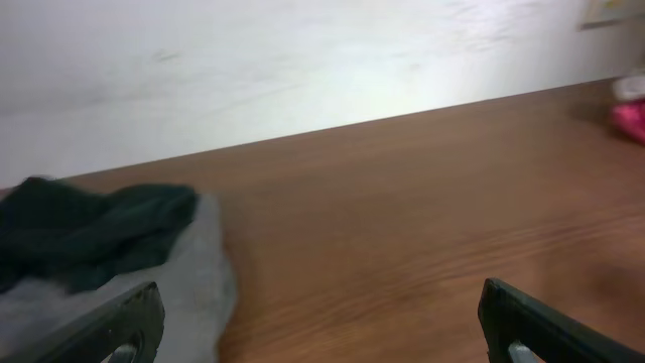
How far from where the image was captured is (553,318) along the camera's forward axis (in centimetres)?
6.9

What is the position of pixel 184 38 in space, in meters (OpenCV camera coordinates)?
(-0.217, -0.225, 0.510)

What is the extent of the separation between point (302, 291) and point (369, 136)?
369 millimetres

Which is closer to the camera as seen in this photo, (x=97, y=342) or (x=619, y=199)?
(x=97, y=342)

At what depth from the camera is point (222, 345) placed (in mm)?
273

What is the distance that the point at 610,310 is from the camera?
27.9 centimetres

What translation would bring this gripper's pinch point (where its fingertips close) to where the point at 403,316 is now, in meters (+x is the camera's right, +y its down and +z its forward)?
(0.072, 0.084, 0.192)

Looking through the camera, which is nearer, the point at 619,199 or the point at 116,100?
the point at 619,199

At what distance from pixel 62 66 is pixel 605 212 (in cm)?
76.1

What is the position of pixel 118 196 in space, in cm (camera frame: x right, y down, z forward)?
(-21.4, 1.4, 34.0)

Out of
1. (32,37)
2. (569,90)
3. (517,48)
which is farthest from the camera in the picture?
(569,90)

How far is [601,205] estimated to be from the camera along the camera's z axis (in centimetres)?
40.2

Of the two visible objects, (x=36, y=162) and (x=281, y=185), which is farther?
(x=36, y=162)

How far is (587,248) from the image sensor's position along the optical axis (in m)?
0.34

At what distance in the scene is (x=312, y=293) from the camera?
1.028ft

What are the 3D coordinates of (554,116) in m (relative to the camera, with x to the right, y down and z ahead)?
(0.462, -0.131, 0.647)

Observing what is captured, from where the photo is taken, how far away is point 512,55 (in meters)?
0.71

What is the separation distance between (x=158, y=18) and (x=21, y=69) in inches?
8.11

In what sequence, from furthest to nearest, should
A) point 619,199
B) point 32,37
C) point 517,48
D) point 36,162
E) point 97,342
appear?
1. point 517,48
2. point 36,162
3. point 32,37
4. point 619,199
5. point 97,342

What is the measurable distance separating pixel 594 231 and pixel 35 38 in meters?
0.76

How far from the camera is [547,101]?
28.34 inches

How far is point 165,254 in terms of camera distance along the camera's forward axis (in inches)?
10.85

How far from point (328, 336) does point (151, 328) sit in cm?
21.2

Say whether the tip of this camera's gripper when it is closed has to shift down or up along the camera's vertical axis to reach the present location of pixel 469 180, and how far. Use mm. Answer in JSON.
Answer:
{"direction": "up", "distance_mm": 36}

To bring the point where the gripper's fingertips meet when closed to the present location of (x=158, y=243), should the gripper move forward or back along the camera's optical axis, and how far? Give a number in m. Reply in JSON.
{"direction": "forward", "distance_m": 0.177}

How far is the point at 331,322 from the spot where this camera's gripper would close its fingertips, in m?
0.21

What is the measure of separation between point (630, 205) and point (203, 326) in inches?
19.66
